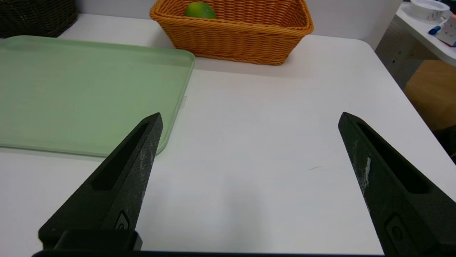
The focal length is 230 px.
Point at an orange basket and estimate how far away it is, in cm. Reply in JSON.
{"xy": [242, 43], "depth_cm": 42.9}
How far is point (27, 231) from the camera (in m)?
0.233
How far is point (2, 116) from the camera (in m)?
0.331
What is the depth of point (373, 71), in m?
0.479
